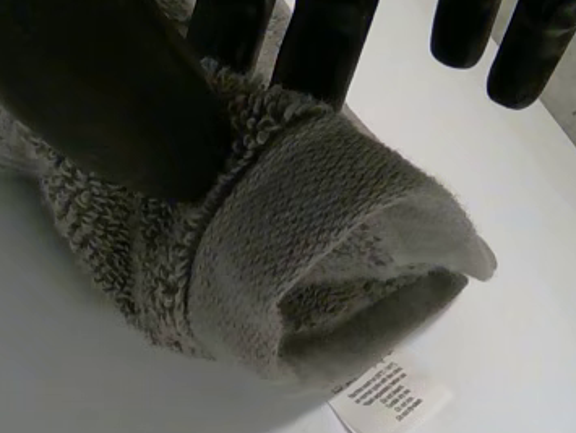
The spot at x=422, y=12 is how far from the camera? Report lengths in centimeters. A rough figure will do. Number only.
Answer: 55
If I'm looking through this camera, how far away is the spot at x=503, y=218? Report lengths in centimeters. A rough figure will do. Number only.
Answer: 41
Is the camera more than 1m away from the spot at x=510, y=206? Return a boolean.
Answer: false
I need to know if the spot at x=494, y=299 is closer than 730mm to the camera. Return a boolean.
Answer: true
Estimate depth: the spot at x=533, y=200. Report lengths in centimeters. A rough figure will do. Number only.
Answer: 46
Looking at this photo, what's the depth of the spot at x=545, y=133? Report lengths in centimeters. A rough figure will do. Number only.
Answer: 59
